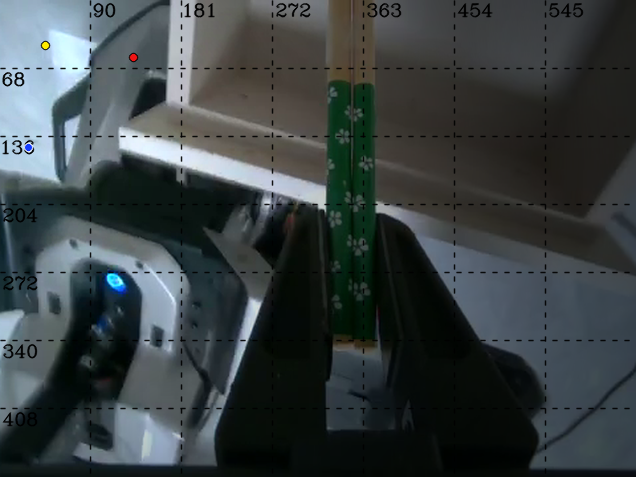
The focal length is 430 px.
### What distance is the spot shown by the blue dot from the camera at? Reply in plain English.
From where the picture was taken, the spot shown by the blue dot is about 99.0 cm away.

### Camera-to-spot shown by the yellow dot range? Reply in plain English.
The range from the camera to the spot shown by the yellow dot is 83.1 cm.

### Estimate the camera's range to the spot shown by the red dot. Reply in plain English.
Looking through the camera, the spot shown by the red dot is about 56.5 cm away.

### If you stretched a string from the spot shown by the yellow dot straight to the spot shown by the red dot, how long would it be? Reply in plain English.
Measured in 3D, the distance from the spot shown by the yellow dot to the spot shown by the red dot is 41.3 cm.

